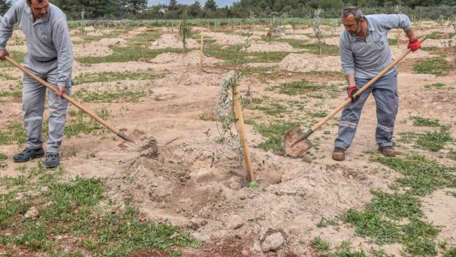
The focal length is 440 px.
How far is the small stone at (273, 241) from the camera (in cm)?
317.8
